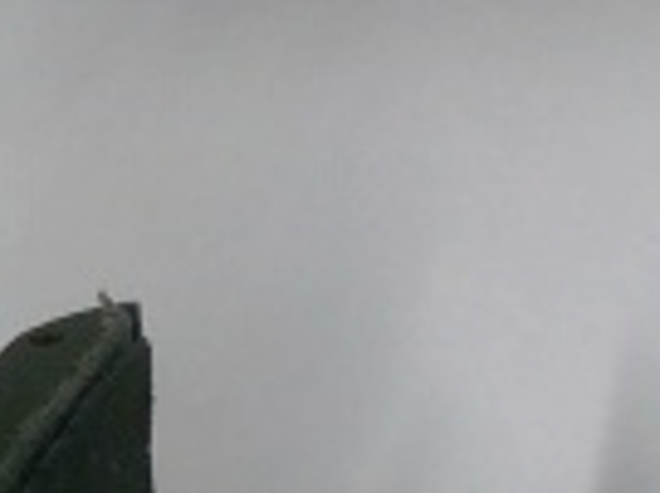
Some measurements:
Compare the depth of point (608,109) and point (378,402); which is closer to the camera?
point (378,402)

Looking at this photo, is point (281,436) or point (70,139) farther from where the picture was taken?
point (70,139)

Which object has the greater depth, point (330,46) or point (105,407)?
point (330,46)

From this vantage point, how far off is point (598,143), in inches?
7.5

